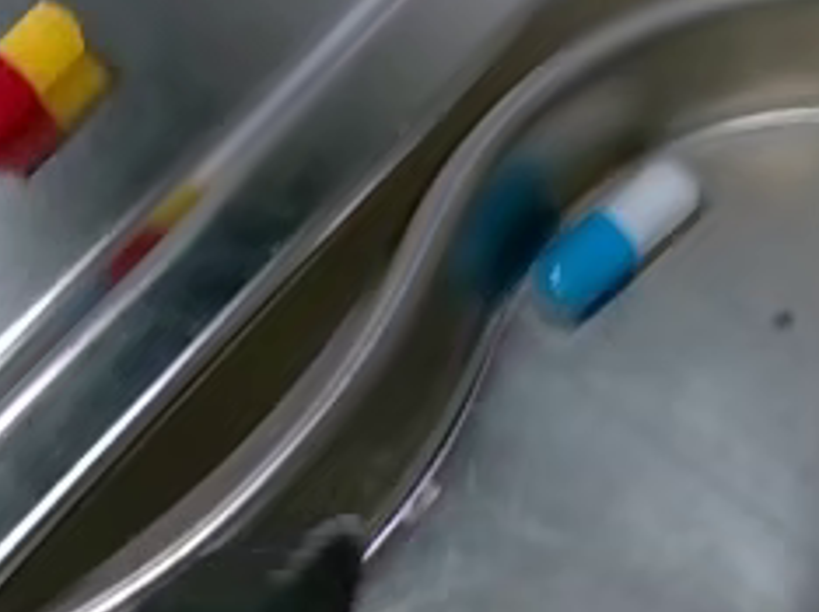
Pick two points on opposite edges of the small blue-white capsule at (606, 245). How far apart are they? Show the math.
True size ≈ 2.1 cm
Edge pixels: (547, 306), (683, 169)
Size in the image = √((683 − 547)² + (306 − 169)²) = 193 px
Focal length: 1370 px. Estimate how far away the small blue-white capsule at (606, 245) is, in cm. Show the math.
Distance = focal length × true size ÷ size in the image = 1370 × 2.1 ÷ 193 = 14.9 cm
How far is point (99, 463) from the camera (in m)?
0.125
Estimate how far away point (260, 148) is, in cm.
13.5
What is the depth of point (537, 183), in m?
0.142
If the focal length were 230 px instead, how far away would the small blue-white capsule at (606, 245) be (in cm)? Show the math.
Distance = focal length × true size ÷ size in the image = 230 × 2.1 ÷ 193 = 2.5 cm
